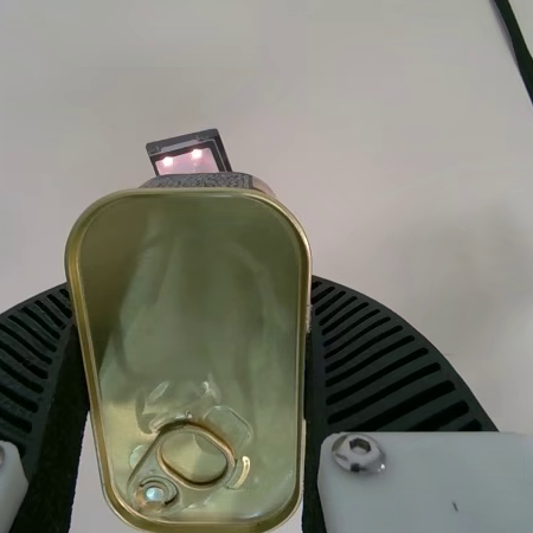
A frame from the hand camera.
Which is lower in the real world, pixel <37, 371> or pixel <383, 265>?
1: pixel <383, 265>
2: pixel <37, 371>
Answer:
1
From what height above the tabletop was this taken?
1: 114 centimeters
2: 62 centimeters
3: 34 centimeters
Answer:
3
